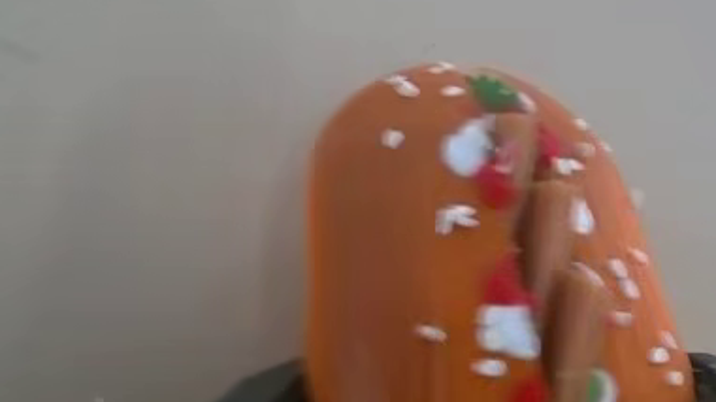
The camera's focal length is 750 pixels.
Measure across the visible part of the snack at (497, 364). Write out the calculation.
True size ~ 4.2 cm
Endpoints: (310, 386), (679, 344)
Size in the image = sqrt((679 - 310)**2 + (386 - 344)**2) = 371 px
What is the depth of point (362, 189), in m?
0.088
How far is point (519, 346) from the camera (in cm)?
7.5
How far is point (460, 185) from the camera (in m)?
0.083
